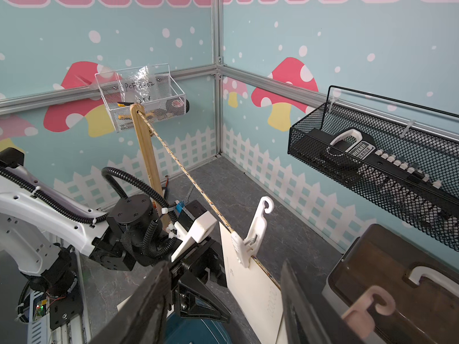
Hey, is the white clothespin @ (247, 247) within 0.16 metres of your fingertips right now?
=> yes
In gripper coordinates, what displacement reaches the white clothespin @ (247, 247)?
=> right: 0.022 metres, then down: 0.060 metres, then forward: 0.071 metres
